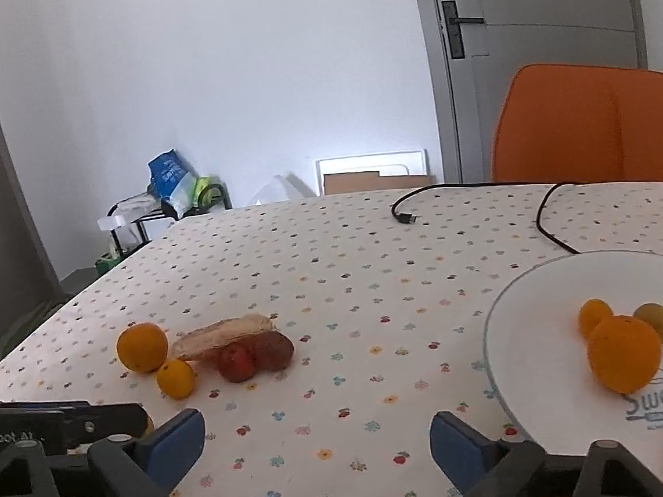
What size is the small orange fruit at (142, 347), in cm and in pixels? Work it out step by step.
Real size ≈ 3.5 cm
Opposite edges: (142, 323), (142, 373)
Size in the image = 373 − 323 = 50 px
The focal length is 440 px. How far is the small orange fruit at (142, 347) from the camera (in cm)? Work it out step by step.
Depth = focal length × real size / size in the image = 440 × 3.5 / 50 = 30.8 cm
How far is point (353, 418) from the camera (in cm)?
22.4
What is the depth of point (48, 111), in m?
1.976
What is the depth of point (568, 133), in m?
0.565
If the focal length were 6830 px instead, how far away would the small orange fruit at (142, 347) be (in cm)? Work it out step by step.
Depth = focal length × real size / size in the image = 6830 × 3.5 / 50 = 478.1 cm
